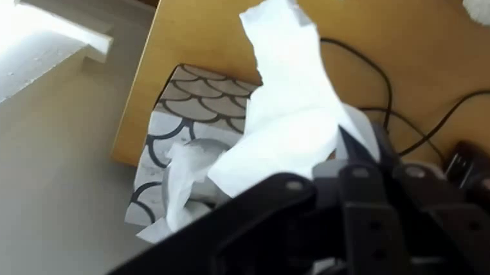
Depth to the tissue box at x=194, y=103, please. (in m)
roughly 0.412 m
